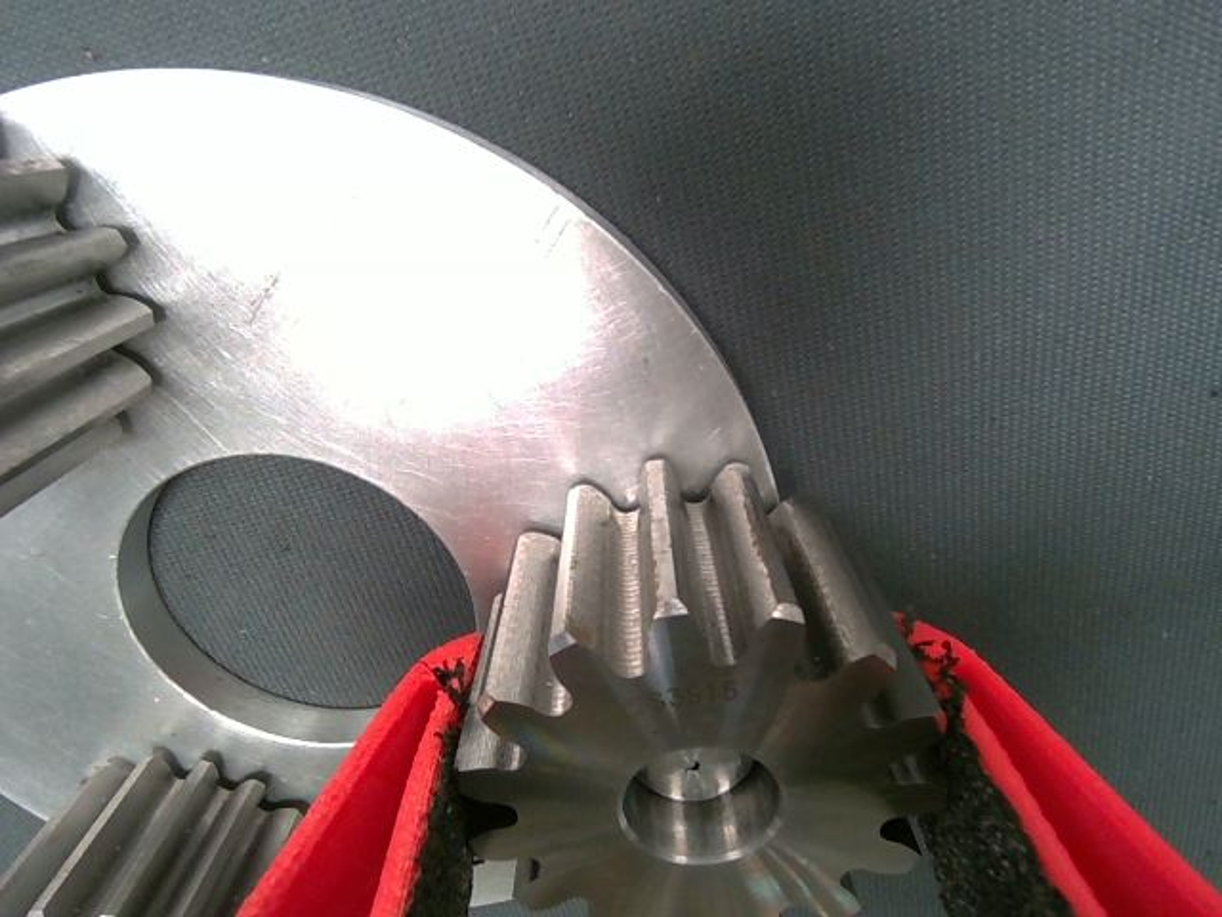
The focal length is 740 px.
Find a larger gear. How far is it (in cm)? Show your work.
Position in the image: (707, 707)
Edge pixels: (474, 688), (927, 688)
Span in pixels = 927 - 474 = 453 px
True span ≈ 4.5 cm
Distance from the camera = focal length · true span / span in pixels = 740 · 4.5 / 453 = 7.4 cm
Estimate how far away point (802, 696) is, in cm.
6.9
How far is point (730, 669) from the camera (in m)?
0.07
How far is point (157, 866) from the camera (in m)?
0.10
